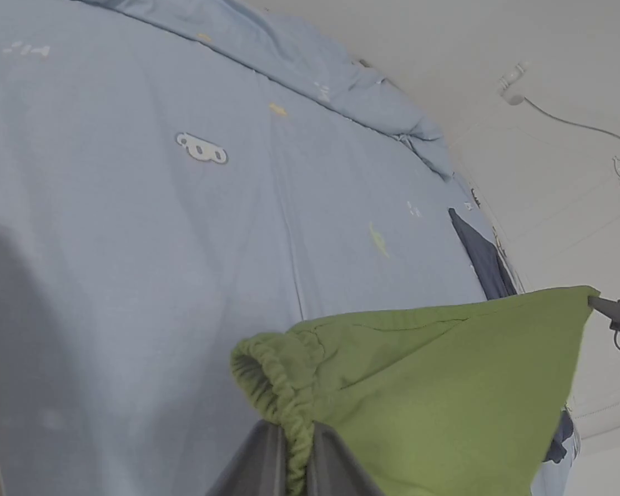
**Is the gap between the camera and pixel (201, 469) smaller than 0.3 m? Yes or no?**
Yes

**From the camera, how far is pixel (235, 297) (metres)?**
About 0.191 m

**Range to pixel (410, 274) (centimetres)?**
About 37.7 cm

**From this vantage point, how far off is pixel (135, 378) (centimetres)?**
About 12.4 cm

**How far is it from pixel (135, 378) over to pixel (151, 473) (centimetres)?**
About 4.9 cm

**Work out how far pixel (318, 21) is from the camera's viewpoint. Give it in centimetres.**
About 122.6 cm

